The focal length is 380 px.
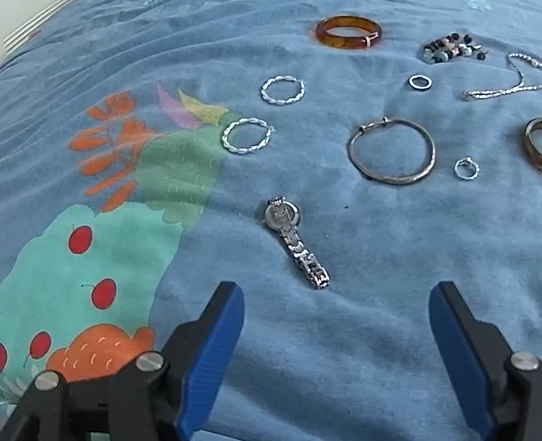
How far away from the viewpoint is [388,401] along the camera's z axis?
0.169 metres

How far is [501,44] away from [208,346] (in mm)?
469

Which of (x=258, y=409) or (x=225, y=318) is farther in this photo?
(x=258, y=409)

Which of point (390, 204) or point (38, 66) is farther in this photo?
point (38, 66)

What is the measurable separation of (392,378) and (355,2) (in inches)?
18.05

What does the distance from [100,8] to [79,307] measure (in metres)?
0.585

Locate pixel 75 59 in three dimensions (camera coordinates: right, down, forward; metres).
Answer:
(-0.284, -0.211, 0.436)

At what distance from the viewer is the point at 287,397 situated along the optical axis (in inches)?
7.03

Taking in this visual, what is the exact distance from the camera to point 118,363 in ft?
0.656

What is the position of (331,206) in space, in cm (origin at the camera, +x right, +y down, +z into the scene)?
(4.1, -0.9, 25.3)

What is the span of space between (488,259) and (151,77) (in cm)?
35.3

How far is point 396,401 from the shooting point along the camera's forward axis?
169 mm

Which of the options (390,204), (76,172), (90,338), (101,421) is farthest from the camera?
(76,172)

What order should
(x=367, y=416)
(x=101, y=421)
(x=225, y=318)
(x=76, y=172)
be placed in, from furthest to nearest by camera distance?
(x=76, y=172), (x=367, y=416), (x=225, y=318), (x=101, y=421)

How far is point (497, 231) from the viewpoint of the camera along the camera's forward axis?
0.219 metres

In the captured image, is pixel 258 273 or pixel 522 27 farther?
pixel 522 27

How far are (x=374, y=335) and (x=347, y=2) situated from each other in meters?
0.434

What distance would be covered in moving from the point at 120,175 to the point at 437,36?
1.224ft

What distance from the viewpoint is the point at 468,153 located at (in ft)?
0.867

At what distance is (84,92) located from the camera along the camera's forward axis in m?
0.369

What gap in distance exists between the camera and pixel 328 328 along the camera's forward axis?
198 mm

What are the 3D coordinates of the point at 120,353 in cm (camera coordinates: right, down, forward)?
(-9.3, 8.0, 20.3)

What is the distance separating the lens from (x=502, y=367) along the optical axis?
67mm
